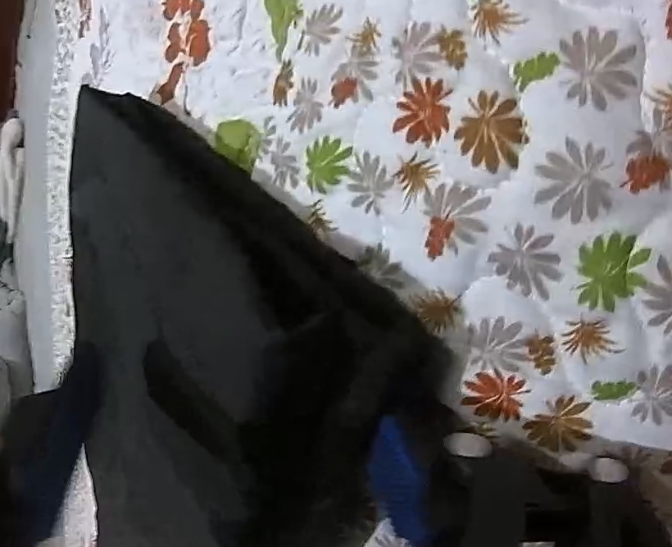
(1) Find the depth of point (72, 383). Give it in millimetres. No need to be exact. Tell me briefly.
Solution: By my estimate, point (72, 383) is 94mm from the camera.
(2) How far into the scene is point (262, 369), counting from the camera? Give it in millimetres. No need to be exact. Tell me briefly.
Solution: The range from the camera to point (262, 369) is 99mm.
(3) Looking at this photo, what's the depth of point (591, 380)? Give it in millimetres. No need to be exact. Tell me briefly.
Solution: The camera sees point (591, 380) at a depth of 85mm.
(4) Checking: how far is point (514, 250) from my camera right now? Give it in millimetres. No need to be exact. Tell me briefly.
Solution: In this image, the depth of point (514, 250) is roughly 89mm.
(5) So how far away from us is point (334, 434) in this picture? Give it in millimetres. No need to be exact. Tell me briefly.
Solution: Measured from the camera, point (334, 434) is 102mm away.
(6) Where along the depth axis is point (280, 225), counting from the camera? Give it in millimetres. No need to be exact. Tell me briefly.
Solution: The photo places point (280, 225) at a depth of 126mm.
